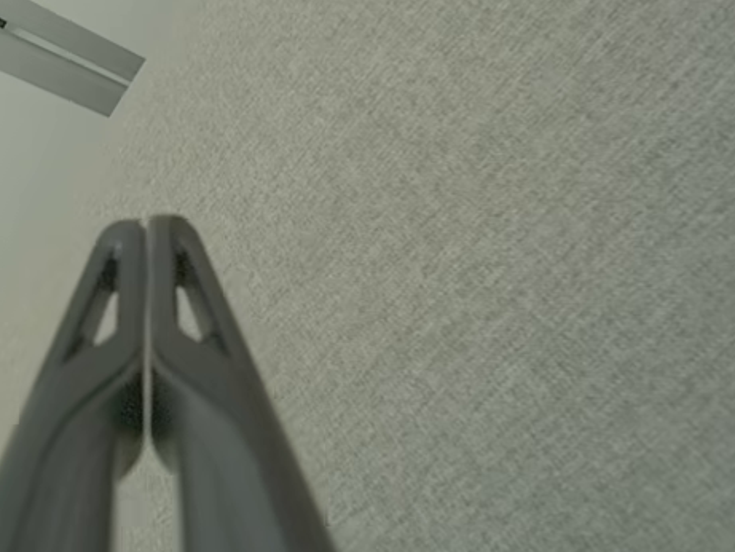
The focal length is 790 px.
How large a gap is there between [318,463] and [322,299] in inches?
1.88

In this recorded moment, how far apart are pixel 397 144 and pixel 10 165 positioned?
66.7 cm

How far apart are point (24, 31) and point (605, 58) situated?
0.651m

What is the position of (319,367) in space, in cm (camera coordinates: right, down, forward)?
(-1.4, 2.7, 24.1)

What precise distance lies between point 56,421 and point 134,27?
0.744m

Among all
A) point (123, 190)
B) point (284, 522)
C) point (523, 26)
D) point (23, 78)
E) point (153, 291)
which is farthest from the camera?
point (23, 78)

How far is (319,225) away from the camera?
0.259 m

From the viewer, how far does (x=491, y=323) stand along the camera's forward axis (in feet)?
0.682

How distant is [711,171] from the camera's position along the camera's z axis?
7.20 inches

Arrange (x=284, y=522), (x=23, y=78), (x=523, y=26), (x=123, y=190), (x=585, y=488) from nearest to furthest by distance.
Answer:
(x=284, y=522) → (x=585, y=488) → (x=523, y=26) → (x=123, y=190) → (x=23, y=78)

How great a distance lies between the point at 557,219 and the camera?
0.667 ft

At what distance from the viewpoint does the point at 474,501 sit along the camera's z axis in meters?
0.199

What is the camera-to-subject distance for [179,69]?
0.386 meters

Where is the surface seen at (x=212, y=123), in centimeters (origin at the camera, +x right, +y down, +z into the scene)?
(-6.4, -6.5, 33.2)

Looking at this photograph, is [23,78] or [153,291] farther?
[23,78]

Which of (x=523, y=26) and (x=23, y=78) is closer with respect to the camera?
(x=523, y=26)

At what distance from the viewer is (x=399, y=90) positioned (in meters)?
0.252

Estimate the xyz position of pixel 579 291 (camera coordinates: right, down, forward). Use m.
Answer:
(0.045, 0.002, 0.195)

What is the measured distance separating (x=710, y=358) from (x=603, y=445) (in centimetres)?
2.7

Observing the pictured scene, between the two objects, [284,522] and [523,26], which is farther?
[523,26]

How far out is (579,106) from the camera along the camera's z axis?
20.7 cm

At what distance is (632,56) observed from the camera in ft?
0.660

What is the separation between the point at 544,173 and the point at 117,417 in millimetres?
154
